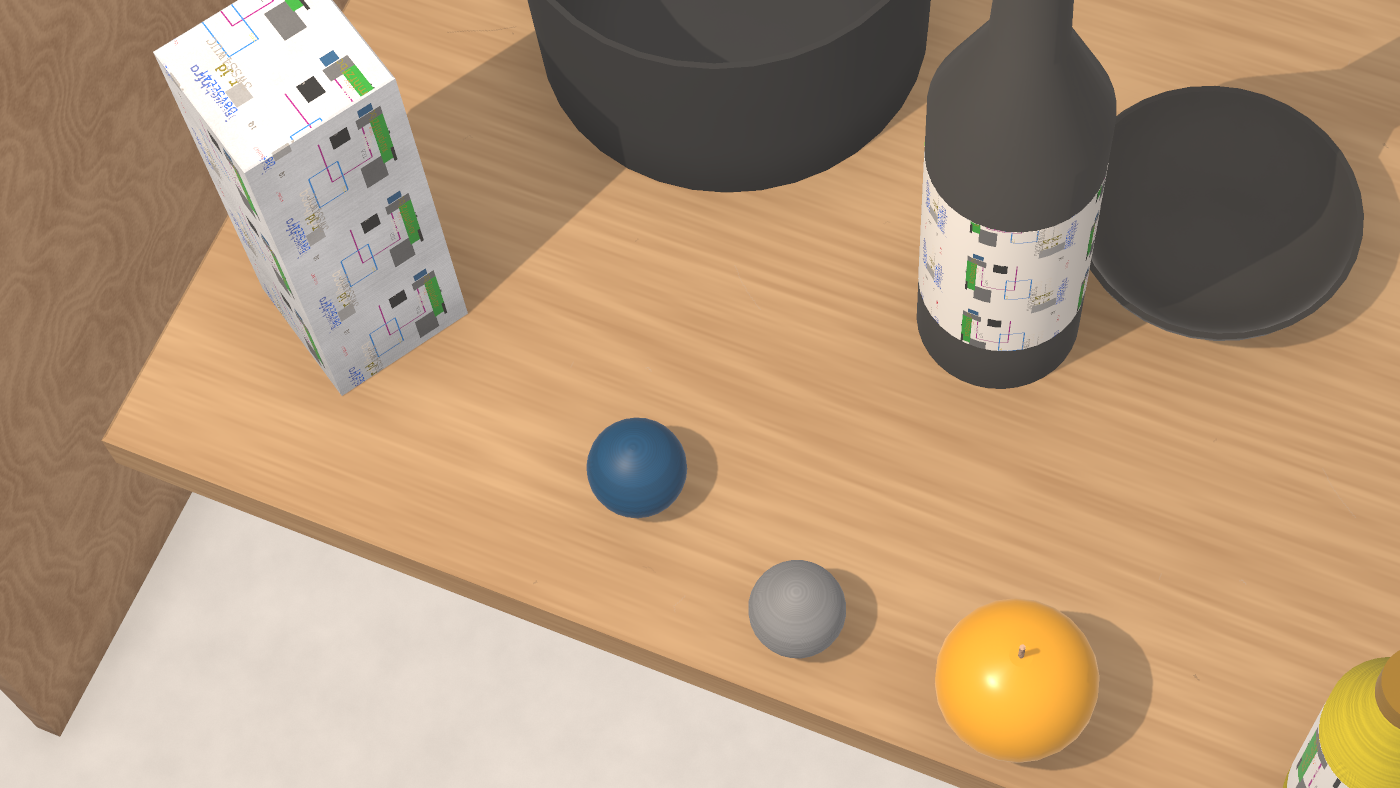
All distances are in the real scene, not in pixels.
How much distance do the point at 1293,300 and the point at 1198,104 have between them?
106 mm

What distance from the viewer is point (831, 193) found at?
3.964 feet

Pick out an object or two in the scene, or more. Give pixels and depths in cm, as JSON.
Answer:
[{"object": "bowl", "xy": [1224, 214], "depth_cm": 118.7}, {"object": "box", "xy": [318, 179], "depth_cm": 102.5}]

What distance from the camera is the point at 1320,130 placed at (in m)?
1.170

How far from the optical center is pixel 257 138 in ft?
3.261

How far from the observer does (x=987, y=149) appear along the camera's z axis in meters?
0.984

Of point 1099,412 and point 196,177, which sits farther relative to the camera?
point 196,177

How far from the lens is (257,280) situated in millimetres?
1206

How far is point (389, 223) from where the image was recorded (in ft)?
3.559

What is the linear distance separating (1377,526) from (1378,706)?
7.89 inches

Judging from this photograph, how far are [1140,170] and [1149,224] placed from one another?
2.7 centimetres

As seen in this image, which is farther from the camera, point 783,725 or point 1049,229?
point 783,725

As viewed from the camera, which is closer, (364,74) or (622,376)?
(364,74)

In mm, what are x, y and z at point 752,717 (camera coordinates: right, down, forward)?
(39, 243, 1881)

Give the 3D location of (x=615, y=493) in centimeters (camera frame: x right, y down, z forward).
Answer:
(-3.7, 4.4, 111.0)

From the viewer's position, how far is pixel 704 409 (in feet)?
3.817

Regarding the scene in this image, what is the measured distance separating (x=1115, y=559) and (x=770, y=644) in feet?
0.533

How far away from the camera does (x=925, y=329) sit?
1.155m
